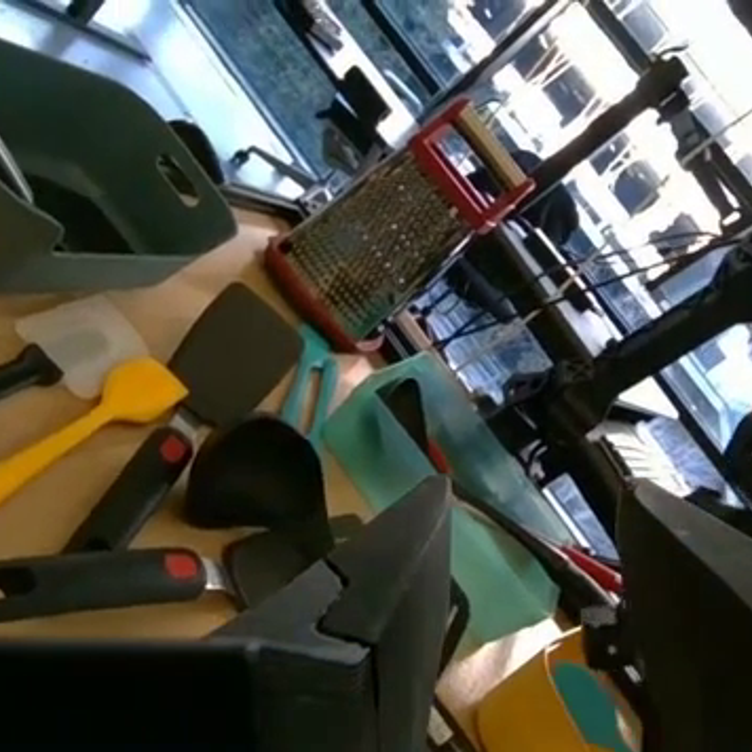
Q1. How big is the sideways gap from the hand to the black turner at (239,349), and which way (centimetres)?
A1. left: 18.2

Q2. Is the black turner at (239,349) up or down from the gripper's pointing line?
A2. down

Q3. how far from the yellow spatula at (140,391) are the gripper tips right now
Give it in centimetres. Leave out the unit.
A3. 38.3

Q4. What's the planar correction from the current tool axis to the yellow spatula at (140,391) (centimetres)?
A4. left: 21.7 / down: 9.2

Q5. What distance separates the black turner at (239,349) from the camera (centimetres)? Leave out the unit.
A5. 50.8

